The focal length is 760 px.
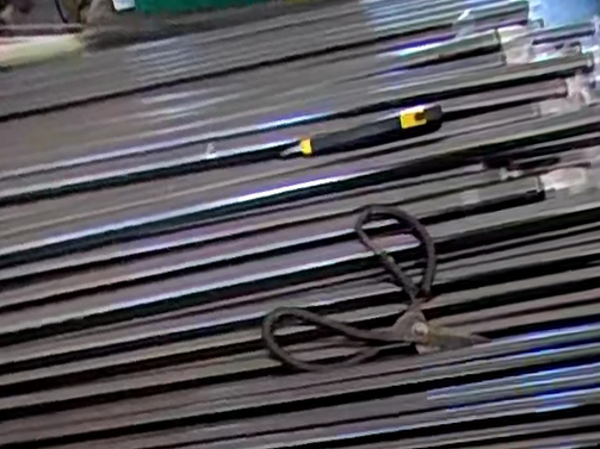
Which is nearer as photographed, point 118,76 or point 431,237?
point 431,237

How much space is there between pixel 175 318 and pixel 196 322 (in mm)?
17

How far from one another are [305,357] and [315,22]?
0.606 meters

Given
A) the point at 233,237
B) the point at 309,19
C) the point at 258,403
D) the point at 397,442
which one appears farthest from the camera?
the point at 309,19

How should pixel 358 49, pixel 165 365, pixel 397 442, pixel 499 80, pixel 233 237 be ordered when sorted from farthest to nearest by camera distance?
pixel 358 49, pixel 499 80, pixel 233 237, pixel 165 365, pixel 397 442

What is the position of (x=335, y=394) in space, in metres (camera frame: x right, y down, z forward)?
(0.025, 0.118, 0.528)

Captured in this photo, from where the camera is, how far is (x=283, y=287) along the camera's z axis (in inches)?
25.20

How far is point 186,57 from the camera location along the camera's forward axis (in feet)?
3.349

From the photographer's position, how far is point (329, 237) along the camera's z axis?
0.665m

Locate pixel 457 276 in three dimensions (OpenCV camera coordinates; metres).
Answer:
(0.131, 0.044, 0.632)

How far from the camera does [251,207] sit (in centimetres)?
68.9

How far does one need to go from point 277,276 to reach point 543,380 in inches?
9.36

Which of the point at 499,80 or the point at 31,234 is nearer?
the point at 31,234

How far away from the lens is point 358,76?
2.653ft

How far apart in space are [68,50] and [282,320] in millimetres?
746

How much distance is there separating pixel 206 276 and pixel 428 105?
26.5 cm

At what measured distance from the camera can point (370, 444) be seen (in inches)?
18.88

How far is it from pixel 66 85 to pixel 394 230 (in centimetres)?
57.5

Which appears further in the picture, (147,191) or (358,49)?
(358,49)

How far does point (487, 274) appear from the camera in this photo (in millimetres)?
632

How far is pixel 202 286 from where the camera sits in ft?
2.117

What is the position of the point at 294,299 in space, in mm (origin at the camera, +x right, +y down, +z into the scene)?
(-5, 62, 626)

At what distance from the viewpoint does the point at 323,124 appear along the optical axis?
0.744 metres
